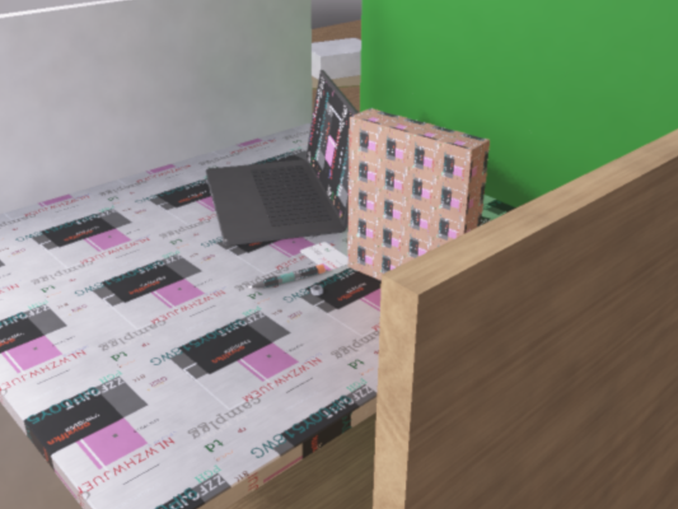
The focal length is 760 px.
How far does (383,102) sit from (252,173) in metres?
0.517

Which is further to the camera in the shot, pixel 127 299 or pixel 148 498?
pixel 127 299

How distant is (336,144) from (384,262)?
32.0 centimetres

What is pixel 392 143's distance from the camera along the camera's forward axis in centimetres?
111.9

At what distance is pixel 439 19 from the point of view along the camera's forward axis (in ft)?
5.635

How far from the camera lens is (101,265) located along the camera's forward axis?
4.216 ft

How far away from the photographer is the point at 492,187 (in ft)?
5.797

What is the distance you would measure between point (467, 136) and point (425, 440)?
0.797m

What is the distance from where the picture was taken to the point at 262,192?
1506 mm

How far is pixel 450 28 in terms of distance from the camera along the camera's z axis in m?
1.702

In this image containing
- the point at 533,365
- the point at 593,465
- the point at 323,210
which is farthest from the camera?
the point at 323,210

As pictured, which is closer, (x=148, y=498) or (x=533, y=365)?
(x=533, y=365)

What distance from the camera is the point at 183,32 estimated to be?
1560 mm

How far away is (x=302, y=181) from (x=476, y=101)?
0.466 m

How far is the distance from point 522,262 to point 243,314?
2.806ft

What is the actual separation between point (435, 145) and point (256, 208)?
19.06 inches

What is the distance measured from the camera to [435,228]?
113.0cm

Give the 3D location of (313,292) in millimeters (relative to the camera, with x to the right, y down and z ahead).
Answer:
(-40, 59, 1205)

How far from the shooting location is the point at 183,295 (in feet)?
3.952

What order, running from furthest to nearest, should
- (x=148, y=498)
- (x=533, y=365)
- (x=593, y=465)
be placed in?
(x=148, y=498) > (x=593, y=465) > (x=533, y=365)

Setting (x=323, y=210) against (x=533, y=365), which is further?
(x=323, y=210)

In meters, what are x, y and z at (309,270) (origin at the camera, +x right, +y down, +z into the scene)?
(-0.048, 0.026, 1.248)

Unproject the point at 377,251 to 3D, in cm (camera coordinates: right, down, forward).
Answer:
(6.2, -0.5, 122.6)
